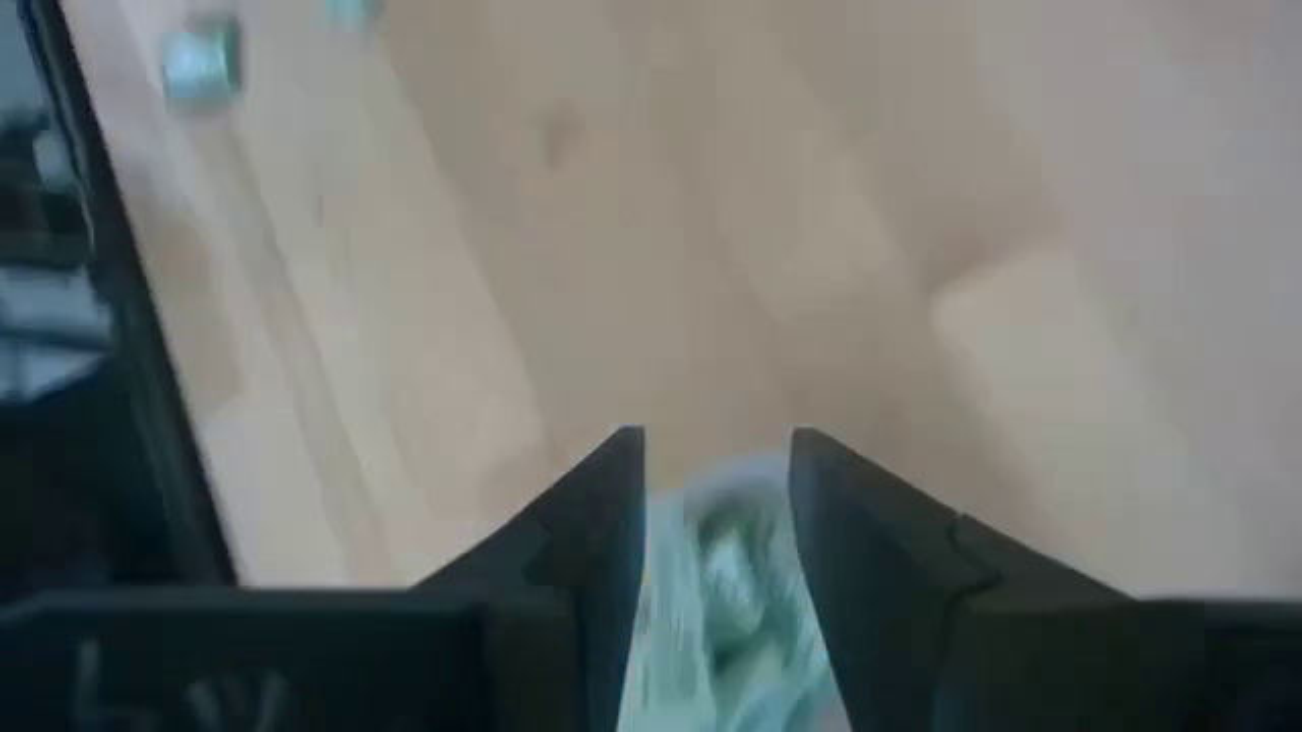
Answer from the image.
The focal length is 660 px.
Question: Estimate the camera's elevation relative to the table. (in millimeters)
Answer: 219 mm

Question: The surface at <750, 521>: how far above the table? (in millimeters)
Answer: 52 mm

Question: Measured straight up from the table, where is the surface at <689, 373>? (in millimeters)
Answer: 0 mm

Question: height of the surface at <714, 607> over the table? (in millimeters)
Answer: 54 mm

